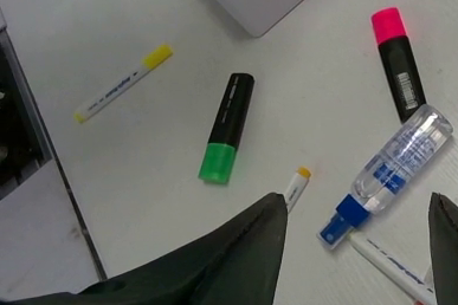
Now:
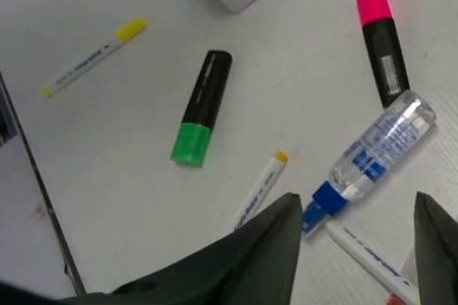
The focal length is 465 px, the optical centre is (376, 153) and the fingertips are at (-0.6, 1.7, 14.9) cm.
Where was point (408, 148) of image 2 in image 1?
[426, 160]
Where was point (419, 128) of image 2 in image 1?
[437, 140]
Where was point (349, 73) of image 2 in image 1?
[367, 91]
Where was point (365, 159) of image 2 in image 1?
[385, 171]
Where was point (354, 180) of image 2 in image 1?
[376, 192]
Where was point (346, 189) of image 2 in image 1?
[368, 202]
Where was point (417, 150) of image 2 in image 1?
[435, 162]
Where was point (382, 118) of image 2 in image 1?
[401, 132]
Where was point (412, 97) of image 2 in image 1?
[429, 111]
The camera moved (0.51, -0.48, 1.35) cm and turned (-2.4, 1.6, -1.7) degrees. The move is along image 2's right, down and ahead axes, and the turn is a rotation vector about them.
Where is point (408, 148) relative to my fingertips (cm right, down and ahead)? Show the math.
Match in image 1: (426, 160)
Lens distortion: small
With the camera's turn undone = (426, 160) rotated by (2.4, -1.6, 1.7) degrees = (413, 142)
Disparity in y = 142 - 148 = -6 px, too small to triangulate
Estimated depth ≈ 34.4 cm
Right of the camera = (x - centre x) × depth / focal length = (408 - 376) × 34.4 / 465 = 2.4 cm
Down from the camera = (y - centre y) × depth / focal length = (148 - 153) × 34.4 / 465 = -0.4 cm
Offset = (right, down, depth) - fingertips = (2.4, -0.4, 34.4) - (-0.6, 1.7, 14.9) = (3.0, -2.1, 19.5) cm
Would the fingertips close on that exact spot? no
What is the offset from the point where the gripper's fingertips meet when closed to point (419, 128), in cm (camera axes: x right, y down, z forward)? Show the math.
Match in image 1: (437, 140)
Lens distortion: small
With the camera's turn undone = (437, 140) rotated by (2.4, -1.6, 1.7) degrees = (425, 122)
Disparity in x = 425 - 419 = 6 px, too small to triangulate
Estimated depth ≈ 33.9 cm
Right of the camera = (x - centre x) × depth / focal length = (419 - 376) × 33.9 / 465 = 3.1 cm
Down from the camera = (y - centre y) × depth / focal length = (128 - 153) × 33.9 / 465 = -1.8 cm
Offset = (right, down, depth) - fingertips = (3.1, -1.8, 33.9) - (-0.6, 1.7, 14.9) = (3.7, -3.5, 19.0) cm
Would the fingertips close on that exact spot? no
